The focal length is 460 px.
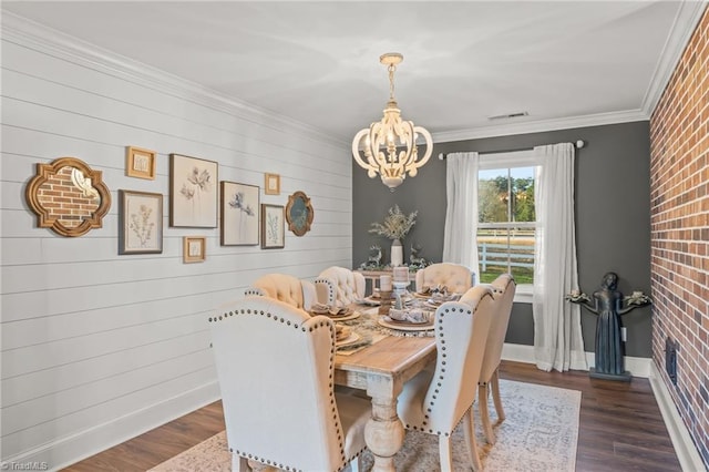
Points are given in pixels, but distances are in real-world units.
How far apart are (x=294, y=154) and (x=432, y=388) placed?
3.14m

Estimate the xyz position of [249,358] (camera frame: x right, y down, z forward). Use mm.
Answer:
(-428, 501, 1861)

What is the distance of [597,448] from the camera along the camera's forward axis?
2.88m

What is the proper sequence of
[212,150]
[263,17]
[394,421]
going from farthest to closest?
[212,150]
[263,17]
[394,421]

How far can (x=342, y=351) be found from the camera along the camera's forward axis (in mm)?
2156

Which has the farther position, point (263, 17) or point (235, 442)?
point (263, 17)

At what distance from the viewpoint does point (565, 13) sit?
94.7 inches

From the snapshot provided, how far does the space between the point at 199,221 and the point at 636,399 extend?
150 inches

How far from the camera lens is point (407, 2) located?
7.50 ft

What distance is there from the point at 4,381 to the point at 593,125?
508 centimetres

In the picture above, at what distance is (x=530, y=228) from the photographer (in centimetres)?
493

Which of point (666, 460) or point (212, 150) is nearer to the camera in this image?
point (666, 460)

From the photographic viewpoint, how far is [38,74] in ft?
8.48

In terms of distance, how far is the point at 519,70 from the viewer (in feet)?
10.6

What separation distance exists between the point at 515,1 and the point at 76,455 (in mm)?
3547

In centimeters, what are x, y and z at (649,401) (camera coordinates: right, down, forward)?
(237, 133, 365)

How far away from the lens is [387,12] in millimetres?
2381

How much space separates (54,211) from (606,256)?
15.2ft

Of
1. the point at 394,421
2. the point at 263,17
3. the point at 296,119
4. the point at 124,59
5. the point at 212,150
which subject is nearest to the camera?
the point at 394,421

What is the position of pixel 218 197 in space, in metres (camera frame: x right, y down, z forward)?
(-1.14, -0.32, 3.81)

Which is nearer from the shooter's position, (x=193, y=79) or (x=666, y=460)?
(x=666, y=460)

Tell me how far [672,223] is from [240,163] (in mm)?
3361

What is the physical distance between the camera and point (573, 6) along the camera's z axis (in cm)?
232
